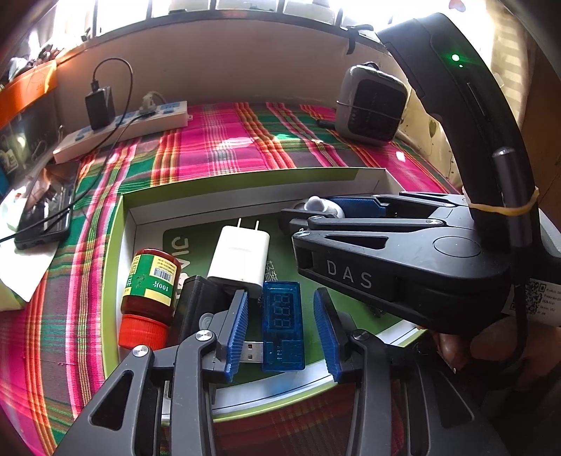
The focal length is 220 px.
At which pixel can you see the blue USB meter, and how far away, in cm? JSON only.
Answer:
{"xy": [282, 330], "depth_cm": 10.7}

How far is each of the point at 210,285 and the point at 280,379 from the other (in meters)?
0.065

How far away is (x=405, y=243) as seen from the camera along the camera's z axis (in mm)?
64

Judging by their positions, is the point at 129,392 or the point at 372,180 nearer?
the point at 129,392

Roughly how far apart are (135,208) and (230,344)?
0.127 metres

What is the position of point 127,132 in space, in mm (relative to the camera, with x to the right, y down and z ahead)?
(-229, -158, 235)

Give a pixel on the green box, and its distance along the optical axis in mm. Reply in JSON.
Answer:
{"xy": [116, 225], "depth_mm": 110}

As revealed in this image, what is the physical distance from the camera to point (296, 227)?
136 millimetres

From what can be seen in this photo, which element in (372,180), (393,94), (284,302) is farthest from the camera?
(393,94)

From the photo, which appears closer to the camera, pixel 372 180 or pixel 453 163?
pixel 372 180

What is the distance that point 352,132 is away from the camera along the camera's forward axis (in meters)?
0.302

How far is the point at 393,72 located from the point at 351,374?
65.4 cm

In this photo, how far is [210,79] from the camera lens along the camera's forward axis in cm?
34.2

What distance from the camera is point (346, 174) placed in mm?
185

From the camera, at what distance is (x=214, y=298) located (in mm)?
105

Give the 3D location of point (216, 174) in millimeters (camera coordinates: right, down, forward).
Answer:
(-64, -65, 206)

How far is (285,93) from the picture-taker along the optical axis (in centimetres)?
40.7

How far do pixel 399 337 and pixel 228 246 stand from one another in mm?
133

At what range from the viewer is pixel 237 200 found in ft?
0.544
